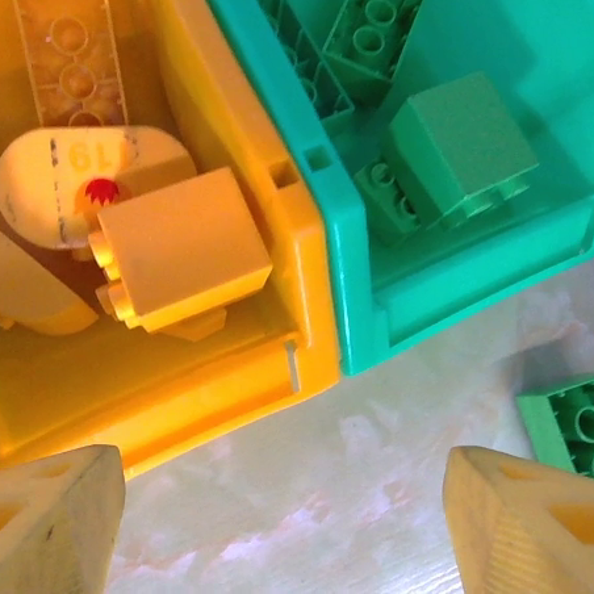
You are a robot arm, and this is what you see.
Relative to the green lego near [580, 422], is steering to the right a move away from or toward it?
Toward.
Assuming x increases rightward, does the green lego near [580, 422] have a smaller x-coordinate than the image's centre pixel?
No.
